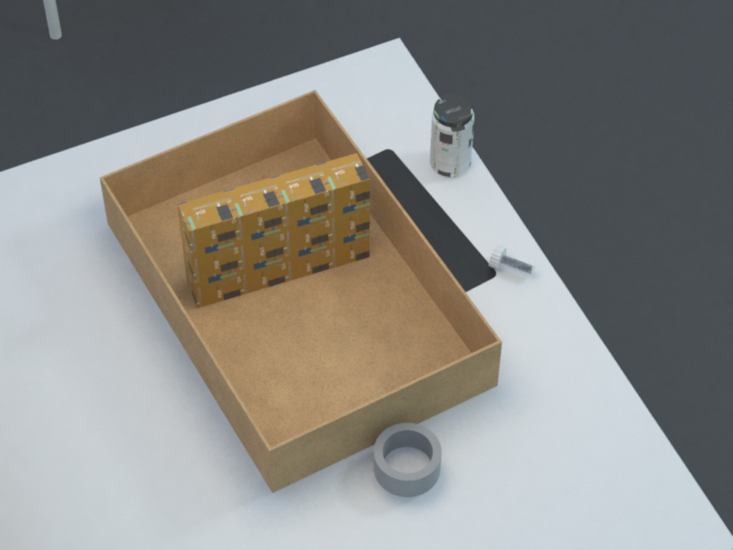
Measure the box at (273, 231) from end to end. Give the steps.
Actual span ≈ 30.6 cm
Endpoints: (184, 257), (369, 204)
Span in pixels = √((369 − 184)² + (257 − 204)²) = 192 px
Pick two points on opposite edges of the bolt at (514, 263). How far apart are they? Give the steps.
Actual span ≈ 7.4 cm
Endpoints: (491, 254), (533, 271)
Span in pixels = √((533 − 491)² + (271 − 254)²) = 45 px
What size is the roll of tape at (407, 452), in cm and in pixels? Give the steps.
Actual span ≈ 11.2 cm
Endpoints: (407, 423), (407, 496)
Span in pixels = 496 − 423 = 73 px
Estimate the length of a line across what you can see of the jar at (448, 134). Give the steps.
Actual span ≈ 6.9 cm
Endpoints: (430, 134), (472, 136)
Span in pixels = √((472 − 430)² + (136 − 134)²) = 42 px
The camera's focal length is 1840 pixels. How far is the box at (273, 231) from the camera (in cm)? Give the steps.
Depth = focal length × actual span / span in pixels = 1840 × 30.6 / 192 = 293.2 cm
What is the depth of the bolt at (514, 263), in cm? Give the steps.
Depth = focal length × actual span / span in pixels = 1840 × 7.4 / 45 = 302.6 cm
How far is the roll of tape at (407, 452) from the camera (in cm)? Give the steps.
Depth = focal length × actual span / span in pixels = 1840 × 11.2 / 73 = 282.3 cm
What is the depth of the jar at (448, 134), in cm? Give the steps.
Depth = focal length × actual span / span in pixels = 1840 × 6.9 / 42 = 302.3 cm
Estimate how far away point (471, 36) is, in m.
4.47
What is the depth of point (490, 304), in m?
3.00
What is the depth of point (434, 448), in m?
2.78
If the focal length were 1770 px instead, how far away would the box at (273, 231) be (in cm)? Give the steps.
Depth = focal length × actual span / span in pixels = 1770 × 30.6 / 192 = 282.1 cm
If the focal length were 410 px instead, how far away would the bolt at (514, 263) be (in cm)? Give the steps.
Depth = focal length × actual span / span in pixels = 410 × 7.4 / 45 = 67.4 cm
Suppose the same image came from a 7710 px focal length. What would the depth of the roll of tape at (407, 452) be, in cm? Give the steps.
Depth = focal length × actual span / span in pixels = 7710 × 11.2 / 73 = 1182.9 cm
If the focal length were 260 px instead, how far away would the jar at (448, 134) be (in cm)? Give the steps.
Depth = focal length × actual span / span in pixels = 260 × 6.9 / 42 = 42.7 cm
